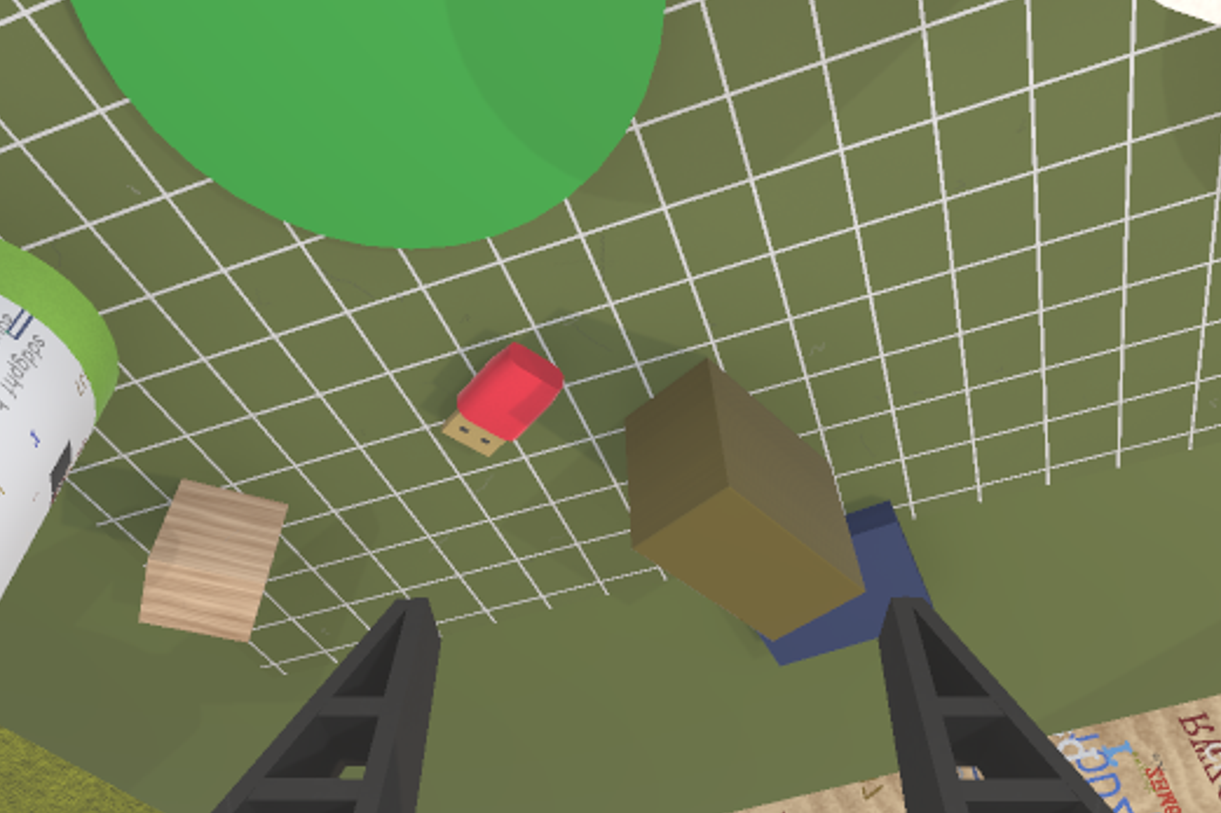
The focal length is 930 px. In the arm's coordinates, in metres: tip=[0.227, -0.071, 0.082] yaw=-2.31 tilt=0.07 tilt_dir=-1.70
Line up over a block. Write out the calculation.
Block: pixel (737, 504)
Where the gripper would land: (622, 161)
Error right in the image ≈ 0.021 m
Error up in the image ≈ -0.056 m
Image right, in the arm's axes = (cos(yaw), sin(yaw)) = (cos(-2.31), sin(-2.31)) = (-0.674, -0.739)
Image up, in the arm's axes = (-sin(yaw), cos(yaw)) = (0.739, -0.674)
Move = error right * image right + error up * image up = 0.021 * (-0.674, -0.739) + (-0.056) * (0.739, -0.674) = (-0.056, 0.022) m
New position = tip + move = (0.227, -0.071) + (-0.056, 0.022) = (0.171, -0.049) m
Length of the move = sqrt((-0.056)^2 + 0.022^2) = 0.060 m
Already lined up (within 0.02 m)? 0.060 >= 0.02, so no
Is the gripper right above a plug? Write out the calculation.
Plug: pixel (505, 399)
Where the gripper would land: (622, 161)
Error right in the image ≈ -0.029 m
Error up in the image ≈ -0.054 m
Image right, in the arm's axes = (cos(yaw), sin(yaw)) = (cos(-2.31), sin(-2.31)) = (-0.674, -0.739)
Image up, in the arm's axes = (-sin(yaw), cos(yaw)) = (0.739, -0.674)
Move = error right * image right + error up * image up = -0.029 * (-0.674, -0.739) + (-0.054) * (0.739, -0.674) = (-0.020, 0.058) m
New position = tip + move = (0.227, -0.071) + (-0.020, 0.058) = (0.207, -0.013) m
Length of the move = sqrt((-0.020)^2 + 0.058^2) = 0.061 m
Lined up (within 0.02 m)? 0.061 >= 0.02, so no
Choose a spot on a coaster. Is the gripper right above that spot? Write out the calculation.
Coaster: pixel (369, 5)
Where the gripper would land: (622, 161)
Error right in the image ≈ -0.043 m
Error up in the image ≈ 0.032 m
Image right, in the arm's axes = (cos(yaw), sin(yaw)) = (cos(-2.31), sin(-2.31)) = (-0.674, -0.739)
Image up, in the arm's axes = (-sin(yaw), cos(yaw)) = (0.739, -0.674)
Move = error right * image right + error up * image up = -0.043 * (-0.674, -0.739) + 0.032 * (0.739, -0.674) = (0.053, 0.010) m
New position = tip + move = (0.227, -0.071) + (0.053, 0.010) = (0.280, -0.061) m
Length of the move = sqrt(0.053^2 + 0.010^2) = 0.054 m
Lined up (within 0.02 m)? 0.054 >= 0.02, so no
